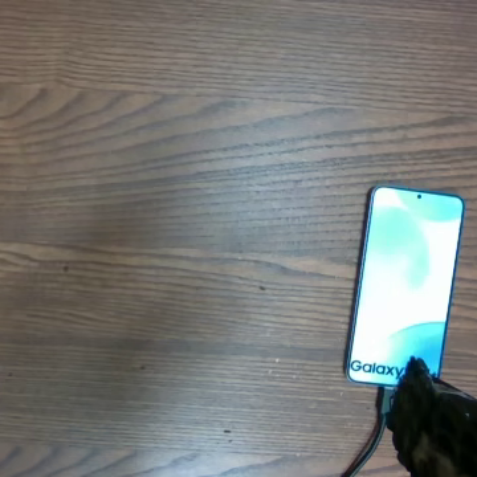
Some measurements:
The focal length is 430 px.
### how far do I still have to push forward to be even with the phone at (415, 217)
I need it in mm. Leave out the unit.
241

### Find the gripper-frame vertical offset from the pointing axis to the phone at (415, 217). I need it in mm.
61 down

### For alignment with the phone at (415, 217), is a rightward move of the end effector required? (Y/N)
Y.

